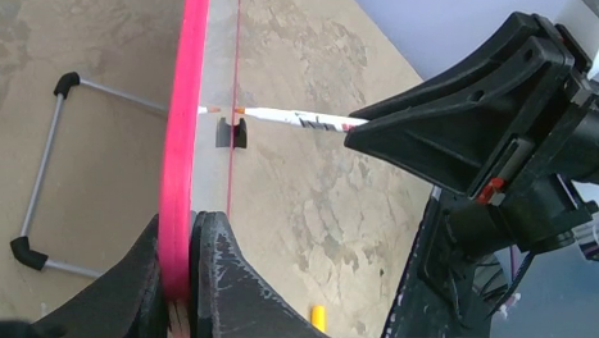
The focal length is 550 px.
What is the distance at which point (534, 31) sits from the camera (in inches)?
12.92

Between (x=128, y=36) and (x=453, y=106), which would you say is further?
(x=128, y=36)

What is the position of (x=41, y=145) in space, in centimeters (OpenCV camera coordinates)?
(-18.3, -1.6, 37.0)

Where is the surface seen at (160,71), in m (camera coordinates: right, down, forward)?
(-0.126, -0.089, 0.483)

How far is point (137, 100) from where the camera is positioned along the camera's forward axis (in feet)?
1.47

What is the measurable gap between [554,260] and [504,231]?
265 millimetres

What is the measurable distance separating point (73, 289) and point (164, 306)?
0.965 ft

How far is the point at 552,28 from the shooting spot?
1.086 ft

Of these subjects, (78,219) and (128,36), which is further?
(128,36)

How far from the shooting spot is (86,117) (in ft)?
1.33

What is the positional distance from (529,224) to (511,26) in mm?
310

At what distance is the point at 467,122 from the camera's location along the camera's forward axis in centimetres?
33.5

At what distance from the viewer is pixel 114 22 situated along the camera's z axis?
46.8 centimetres

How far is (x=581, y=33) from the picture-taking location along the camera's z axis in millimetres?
317

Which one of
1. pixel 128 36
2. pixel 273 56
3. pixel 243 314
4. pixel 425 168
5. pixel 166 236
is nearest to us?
pixel 243 314

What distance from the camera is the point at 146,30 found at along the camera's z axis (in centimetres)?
49.4

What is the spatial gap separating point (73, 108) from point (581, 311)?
2.439ft

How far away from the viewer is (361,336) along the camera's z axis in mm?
522

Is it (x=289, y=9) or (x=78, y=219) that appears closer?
(x=78, y=219)

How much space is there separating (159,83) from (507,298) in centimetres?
47.1

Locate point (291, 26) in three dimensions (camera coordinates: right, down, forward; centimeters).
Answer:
(-1.1, -17.5, 67.2)

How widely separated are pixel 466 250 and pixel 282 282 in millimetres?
274

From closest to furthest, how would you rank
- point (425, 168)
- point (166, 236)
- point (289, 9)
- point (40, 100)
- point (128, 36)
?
1. point (166, 236)
2. point (425, 168)
3. point (40, 100)
4. point (128, 36)
5. point (289, 9)
